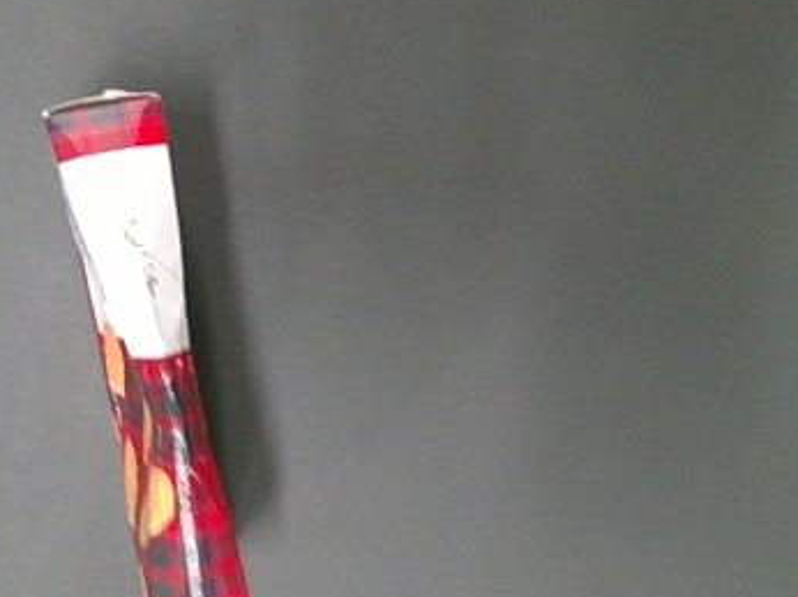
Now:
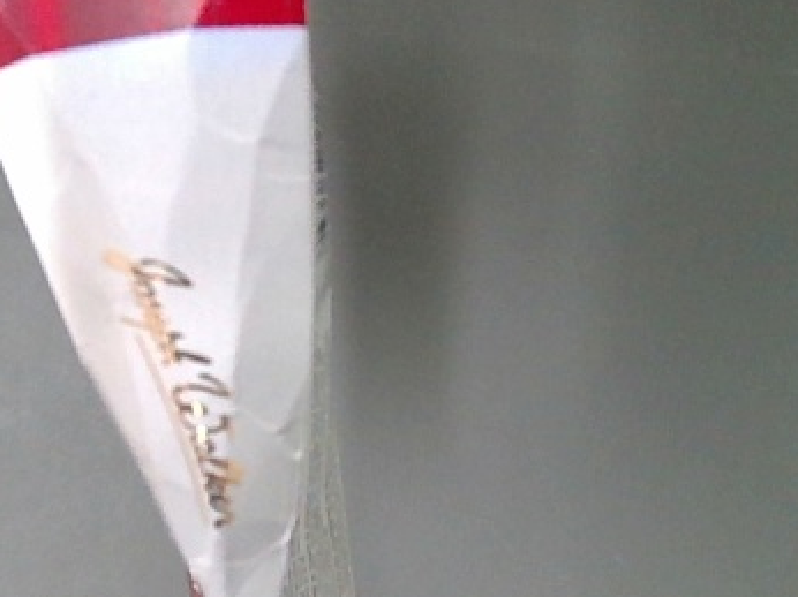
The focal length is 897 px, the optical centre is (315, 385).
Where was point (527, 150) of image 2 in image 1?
[509, 171]
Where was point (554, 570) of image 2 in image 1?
out of view
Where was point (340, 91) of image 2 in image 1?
[302, 94]
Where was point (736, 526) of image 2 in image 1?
[724, 591]
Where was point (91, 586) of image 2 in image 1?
out of view
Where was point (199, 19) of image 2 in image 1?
moved
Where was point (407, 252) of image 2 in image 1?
[373, 280]
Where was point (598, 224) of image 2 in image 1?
[585, 256]
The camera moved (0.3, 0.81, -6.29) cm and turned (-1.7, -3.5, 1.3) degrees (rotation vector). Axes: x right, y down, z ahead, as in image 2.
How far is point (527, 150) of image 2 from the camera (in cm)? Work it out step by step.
Same point in image 1: (509, 171)
Lens distortion: small
Without the rotation = (509, 171) rotated by (1.7, 3.5, -1.3) degrees = (564, 134)
Parallax in x = 564 - 527 = 37 px
Pixels from centre = 564 - 315 = 249 px
Depth = (focal length * move right - pixels from centre * move ahead) / parallax = (897 * 0.3 - 249 * (-6.29)) / 37 = (269.1 - (-1566.21)) / 37 = 1835.31 / 37 = 49.6 cm
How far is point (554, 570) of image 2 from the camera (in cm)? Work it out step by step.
Same point in image 1: out of view, so can't triangulate
Depth by eye ≈ 56.0 cm
